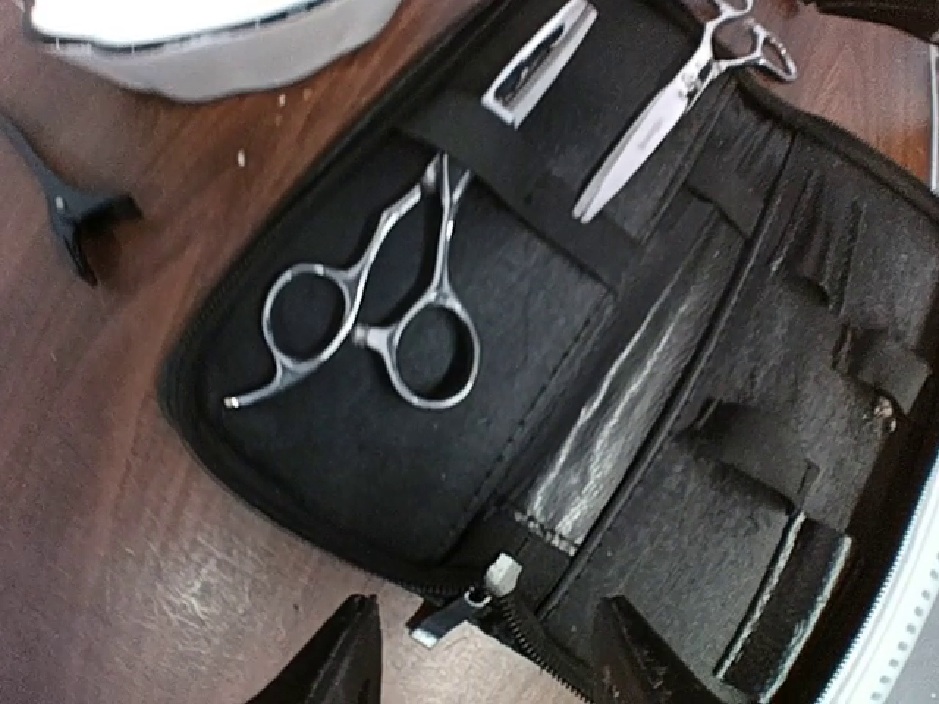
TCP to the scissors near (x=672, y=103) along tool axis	0.103 m
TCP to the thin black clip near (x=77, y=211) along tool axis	0.042 m
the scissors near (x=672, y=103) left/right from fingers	0.062 m to the right
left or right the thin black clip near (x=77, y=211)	Left
